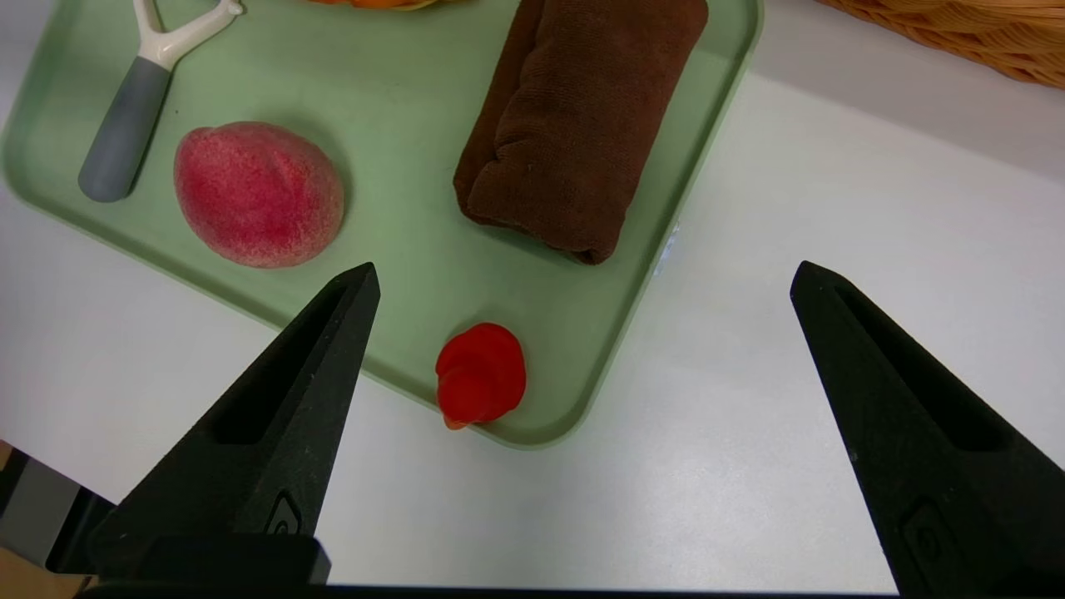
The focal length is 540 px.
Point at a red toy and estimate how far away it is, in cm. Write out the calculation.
Pixel: (482, 360)
Edges: (469, 330), (490, 421)
Size in the image = sqrt((490 - 469)^2 + (421 - 330)^2) = 93 px
True size: about 4.6 cm
Distance from the camera = focal length * true size / size in the image = 540 * 4.6 / 93 = 26.7 cm
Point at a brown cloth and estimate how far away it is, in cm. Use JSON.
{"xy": [593, 59], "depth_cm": 22.4}
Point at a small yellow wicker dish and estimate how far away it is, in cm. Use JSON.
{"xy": [1000, 32], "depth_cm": 22.9}
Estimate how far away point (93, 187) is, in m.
0.30
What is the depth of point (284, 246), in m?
0.26
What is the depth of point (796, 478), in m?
0.27
